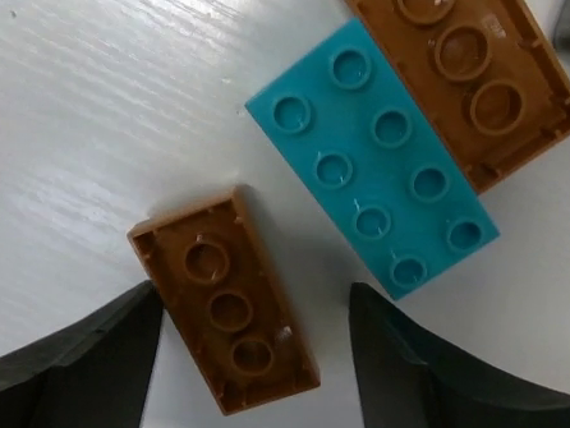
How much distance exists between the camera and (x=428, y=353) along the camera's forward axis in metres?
0.090

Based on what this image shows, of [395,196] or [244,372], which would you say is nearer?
[395,196]

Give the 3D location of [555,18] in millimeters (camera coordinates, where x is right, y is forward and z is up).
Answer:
(67, 126, 48)

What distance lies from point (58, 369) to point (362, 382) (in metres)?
0.072

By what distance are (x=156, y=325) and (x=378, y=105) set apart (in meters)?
0.084

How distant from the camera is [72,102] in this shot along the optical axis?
0.439ft

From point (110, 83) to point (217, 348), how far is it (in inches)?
3.14

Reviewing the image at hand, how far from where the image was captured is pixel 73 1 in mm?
126

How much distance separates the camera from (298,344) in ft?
0.469

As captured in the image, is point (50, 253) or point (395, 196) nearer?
point (395, 196)

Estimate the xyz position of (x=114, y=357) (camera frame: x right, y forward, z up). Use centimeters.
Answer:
(-3.6, 10.3, -3.0)

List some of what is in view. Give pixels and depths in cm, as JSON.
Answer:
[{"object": "teal brick", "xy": [376, 170], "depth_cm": 11.8}, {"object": "small orange-brown brick", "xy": [224, 299], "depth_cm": 14.1}]

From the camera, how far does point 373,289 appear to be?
14.9cm

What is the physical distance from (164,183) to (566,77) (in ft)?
0.342

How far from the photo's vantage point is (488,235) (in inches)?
4.85

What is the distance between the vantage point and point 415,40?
0.393 feet

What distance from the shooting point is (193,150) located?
0.137 metres

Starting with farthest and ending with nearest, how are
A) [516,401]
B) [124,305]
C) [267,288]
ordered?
[267,288] → [124,305] → [516,401]
